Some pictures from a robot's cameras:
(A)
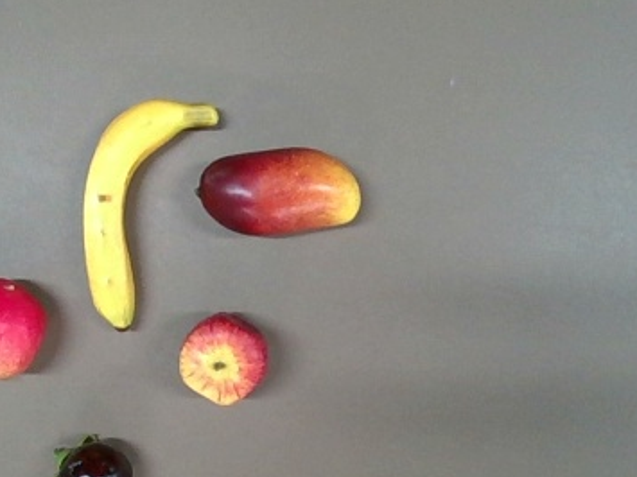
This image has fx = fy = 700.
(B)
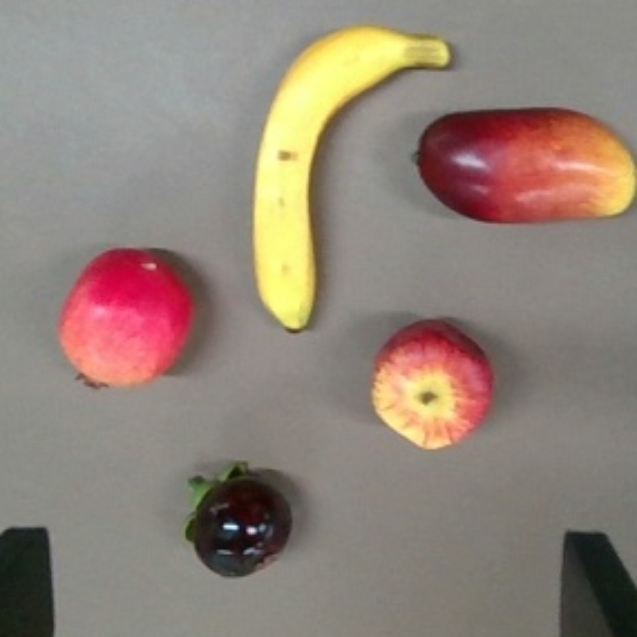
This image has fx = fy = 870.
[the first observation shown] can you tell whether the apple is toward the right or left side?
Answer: left
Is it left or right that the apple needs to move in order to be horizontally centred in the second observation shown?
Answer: left
